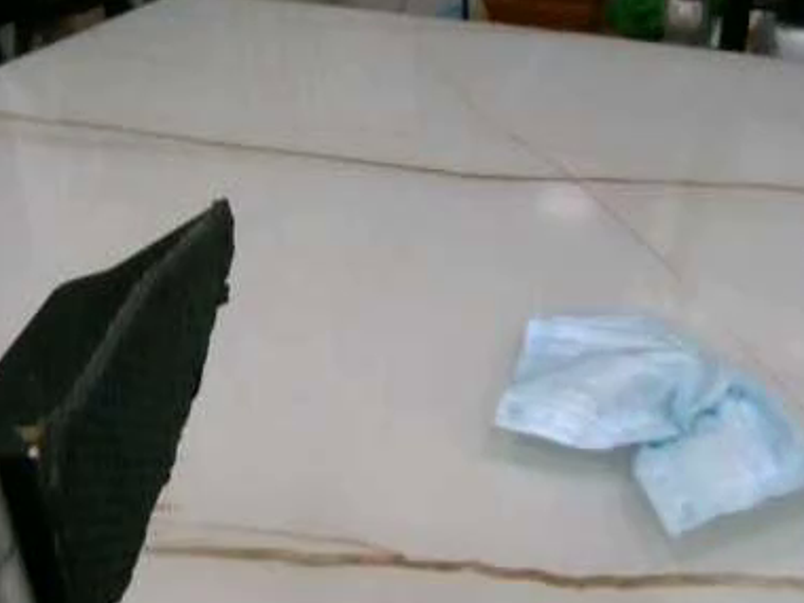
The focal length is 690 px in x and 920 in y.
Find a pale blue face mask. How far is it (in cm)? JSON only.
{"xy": [599, 381], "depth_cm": 32.7}
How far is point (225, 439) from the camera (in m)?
0.34
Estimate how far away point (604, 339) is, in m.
0.35
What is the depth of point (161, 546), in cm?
29.4
